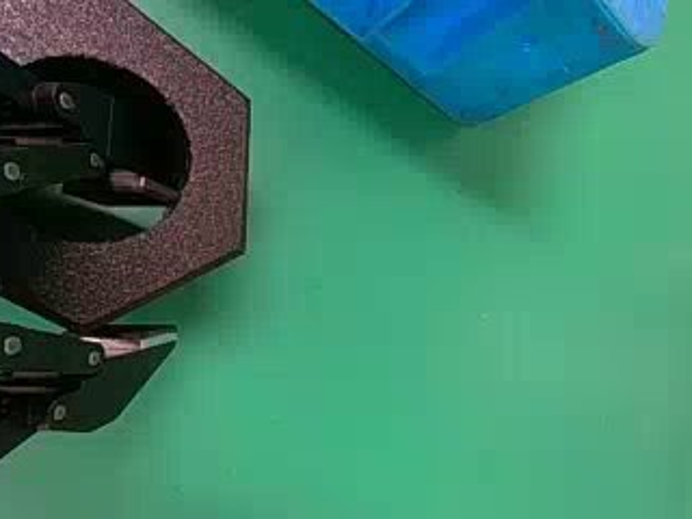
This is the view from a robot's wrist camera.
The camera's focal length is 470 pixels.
What's the straight distance from the surface at (386, 152) over to the surface at (636, 126)?
Just about 212 mm.

How far off is the surface at (476, 132) from the surface at (440, 258)?
Roughly 76 mm in a straight line.

How much is the distance from the surface at (487, 293) to the surface at (610, 139)?
Estimated: 153 mm.

how about the surface at (476, 132), is it farther than 120 mm from the camera
Write 1 for yes and 0 for no.
1

